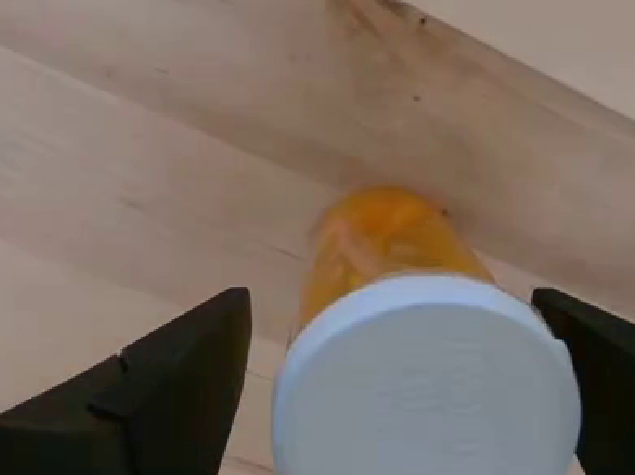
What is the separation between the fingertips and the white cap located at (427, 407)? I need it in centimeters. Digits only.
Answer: 3.7
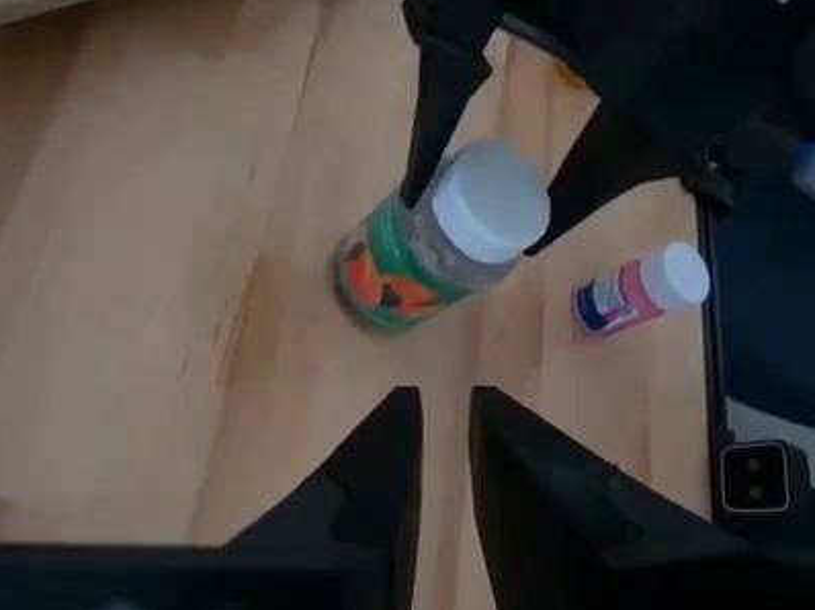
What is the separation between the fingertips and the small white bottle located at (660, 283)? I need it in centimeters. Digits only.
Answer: 30.4
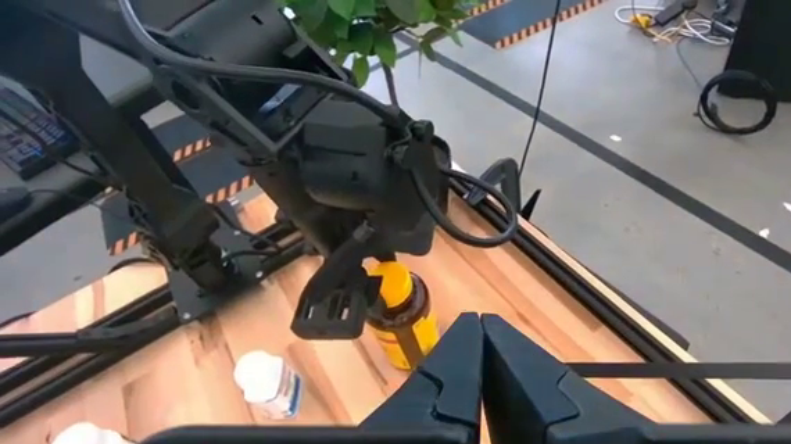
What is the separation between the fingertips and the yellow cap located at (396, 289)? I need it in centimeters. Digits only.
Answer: 32.4
